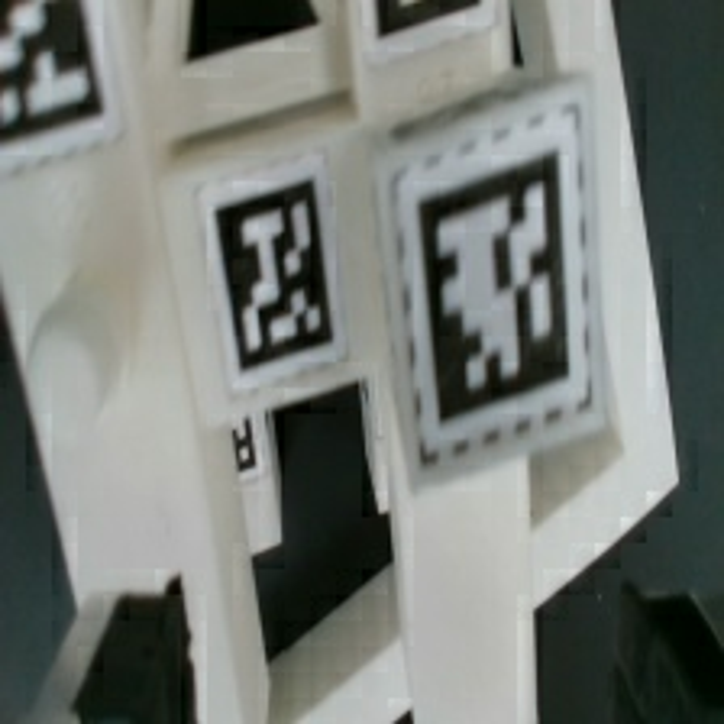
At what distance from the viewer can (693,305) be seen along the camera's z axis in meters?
0.23

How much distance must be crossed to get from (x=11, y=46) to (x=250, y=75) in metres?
0.04

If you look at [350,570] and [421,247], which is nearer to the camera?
[421,247]

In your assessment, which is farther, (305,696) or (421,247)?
(305,696)

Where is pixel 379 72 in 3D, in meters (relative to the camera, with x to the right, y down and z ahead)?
(0.002, -0.030, 0.097)

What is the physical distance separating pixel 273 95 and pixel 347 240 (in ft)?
0.07

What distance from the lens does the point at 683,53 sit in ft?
0.67

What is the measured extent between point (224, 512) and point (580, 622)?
19.7cm

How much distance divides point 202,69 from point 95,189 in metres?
0.02

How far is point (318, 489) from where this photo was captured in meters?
0.23

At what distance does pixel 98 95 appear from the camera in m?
0.09

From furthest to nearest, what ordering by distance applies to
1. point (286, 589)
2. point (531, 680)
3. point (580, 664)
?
point (580, 664), point (286, 589), point (531, 680)

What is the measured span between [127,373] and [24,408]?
0.442 ft

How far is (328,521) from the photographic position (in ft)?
0.75

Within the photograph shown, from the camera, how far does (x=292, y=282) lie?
4.09 inches

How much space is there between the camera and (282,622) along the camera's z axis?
23.5 cm

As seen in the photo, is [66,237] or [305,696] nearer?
[66,237]

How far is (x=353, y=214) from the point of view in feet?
0.34

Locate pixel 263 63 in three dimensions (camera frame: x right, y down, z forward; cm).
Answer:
(-2.1, -3.3, 10.3)

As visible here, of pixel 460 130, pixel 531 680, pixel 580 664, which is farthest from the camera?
pixel 580 664

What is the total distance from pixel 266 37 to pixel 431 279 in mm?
136

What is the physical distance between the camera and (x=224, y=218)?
10.0 cm

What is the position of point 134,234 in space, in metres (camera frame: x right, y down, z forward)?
(-0.045, -0.013, 0.098)
